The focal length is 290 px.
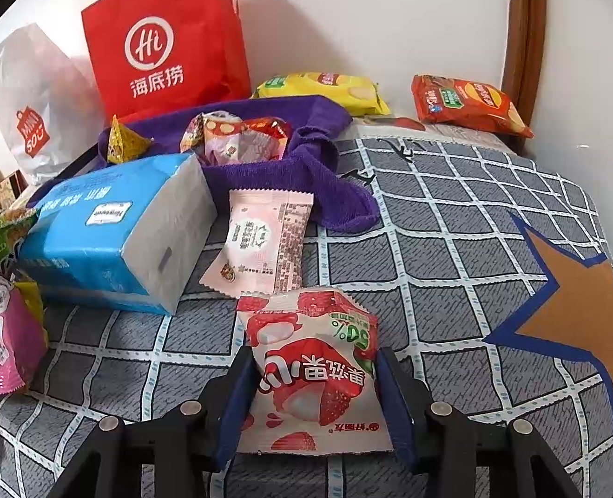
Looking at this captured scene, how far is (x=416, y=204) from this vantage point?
0.625ft

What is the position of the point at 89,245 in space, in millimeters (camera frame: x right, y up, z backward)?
(-100, 5, -105)

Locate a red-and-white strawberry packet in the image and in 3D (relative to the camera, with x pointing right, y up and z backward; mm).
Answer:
[315,373], at (3, -43, -93)

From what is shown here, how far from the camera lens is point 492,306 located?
12.6cm

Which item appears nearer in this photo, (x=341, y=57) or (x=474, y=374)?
(x=474, y=374)

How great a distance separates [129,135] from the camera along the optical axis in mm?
274

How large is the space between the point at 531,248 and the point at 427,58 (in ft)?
1.333

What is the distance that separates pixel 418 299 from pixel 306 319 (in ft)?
0.206

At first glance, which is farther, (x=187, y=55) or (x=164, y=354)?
(x=187, y=55)

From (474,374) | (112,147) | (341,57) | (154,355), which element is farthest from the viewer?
(341,57)

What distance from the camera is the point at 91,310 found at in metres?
0.144

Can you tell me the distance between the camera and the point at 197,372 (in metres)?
0.116

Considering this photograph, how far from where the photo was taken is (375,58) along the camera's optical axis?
1.308 feet

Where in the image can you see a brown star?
(589, 317)

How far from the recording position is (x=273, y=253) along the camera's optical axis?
0.150 m

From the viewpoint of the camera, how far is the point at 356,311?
115 millimetres

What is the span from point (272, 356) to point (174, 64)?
0.397 m

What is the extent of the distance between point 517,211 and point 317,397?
8.43 inches

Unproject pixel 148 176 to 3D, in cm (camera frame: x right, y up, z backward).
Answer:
(-8.6, 4.1, -13.6)
